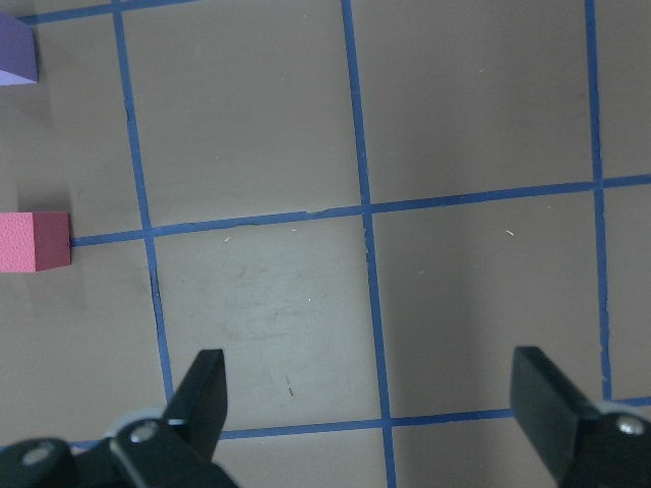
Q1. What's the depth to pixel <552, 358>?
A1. Around 0.511 meters.

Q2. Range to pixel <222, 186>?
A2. Around 0.510 meters.

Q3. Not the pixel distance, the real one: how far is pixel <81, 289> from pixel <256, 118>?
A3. Around 0.272 meters.

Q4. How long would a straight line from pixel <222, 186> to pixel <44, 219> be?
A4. Around 0.180 meters.

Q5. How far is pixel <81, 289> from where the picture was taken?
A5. Around 0.529 meters.

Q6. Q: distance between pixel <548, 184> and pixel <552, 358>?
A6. Around 0.186 meters.

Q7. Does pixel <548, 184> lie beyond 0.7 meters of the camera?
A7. No.

